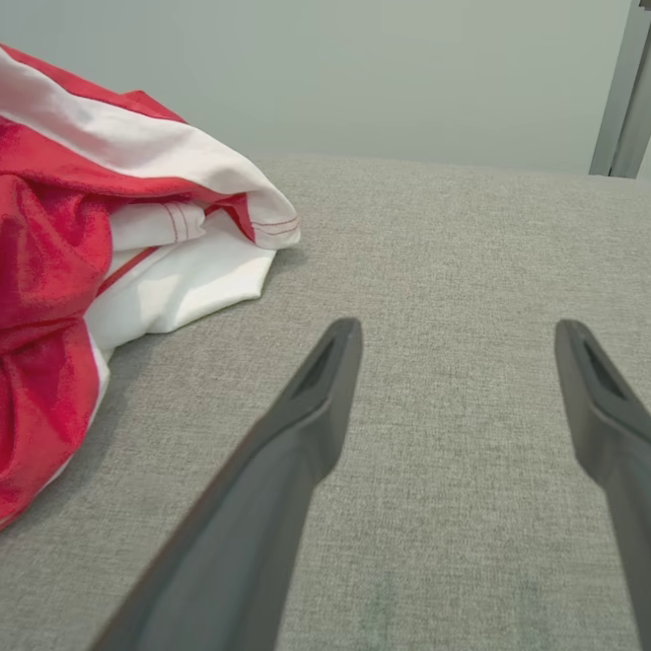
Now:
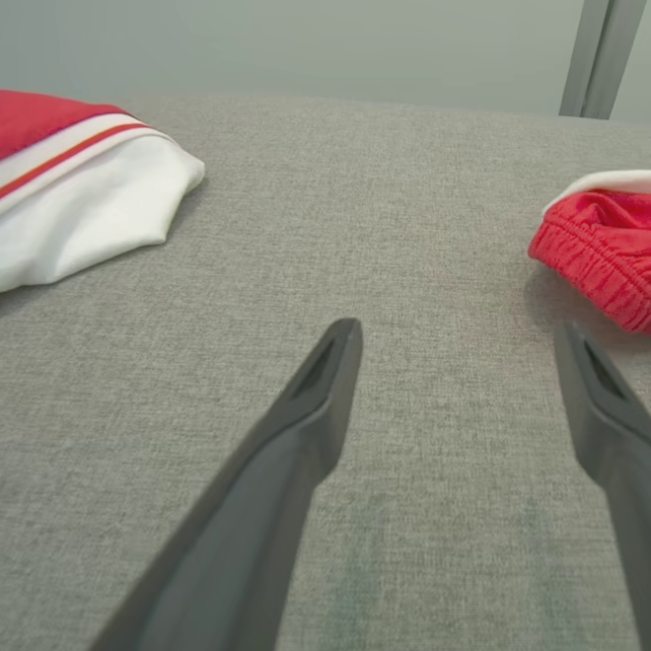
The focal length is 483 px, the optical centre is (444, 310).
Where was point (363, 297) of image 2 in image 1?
[425, 350]
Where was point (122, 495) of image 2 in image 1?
hidden
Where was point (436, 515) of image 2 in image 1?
[490, 539]
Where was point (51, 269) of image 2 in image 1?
[171, 319]
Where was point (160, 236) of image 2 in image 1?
[256, 291]
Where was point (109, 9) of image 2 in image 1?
[186, 68]
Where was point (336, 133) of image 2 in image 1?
[395, 197]
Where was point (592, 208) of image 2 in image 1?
moved
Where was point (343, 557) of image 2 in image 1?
[416, 570]
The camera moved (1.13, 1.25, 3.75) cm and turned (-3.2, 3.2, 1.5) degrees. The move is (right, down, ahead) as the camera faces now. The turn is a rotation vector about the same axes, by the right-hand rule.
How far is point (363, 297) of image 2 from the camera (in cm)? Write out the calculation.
Same point in image 1: (425, 350)
Lens distortion: small
Without the rotation = (425, 350) rotated by (3.2, -3.2, -1.5) degrees = (399, 324)
Disparity in x = 399 - 363 = 36 px
Pixels from centre = 399 - 444 = -45 px
Depth = (focal length × move right - pixels from centre × move ahead) / disparity = (483 × 1.13 - (-45) × 3.75) / 36 = (545.79 - (-168.75)) / 36 = 714.54 / 36 = 19.8 cm
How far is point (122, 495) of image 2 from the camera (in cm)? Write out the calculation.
Same point in image 1: hidden, so can't triangulate
Depth ≈ 14.0 cm
